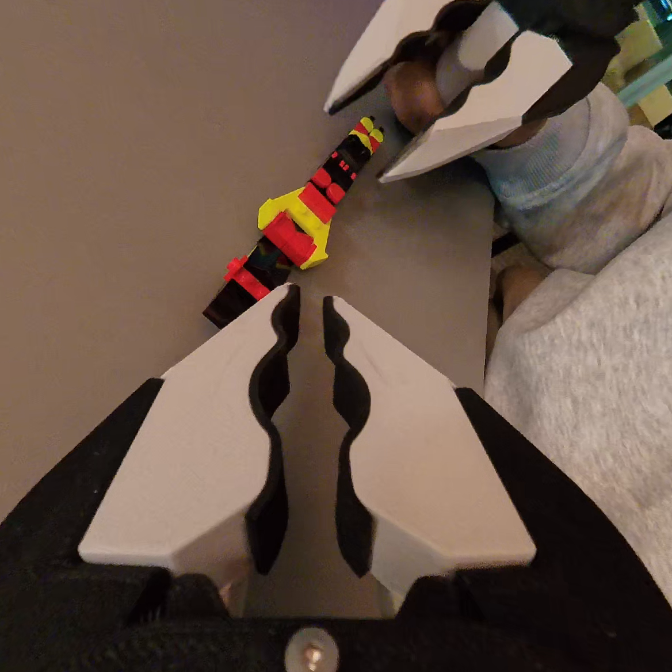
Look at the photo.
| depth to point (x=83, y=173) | 148 mm |
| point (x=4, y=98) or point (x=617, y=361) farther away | point (x=617, y=361) |
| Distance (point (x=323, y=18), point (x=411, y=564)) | 327 mm |
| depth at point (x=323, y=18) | 296 mm |
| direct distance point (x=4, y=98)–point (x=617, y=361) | 272 mm |
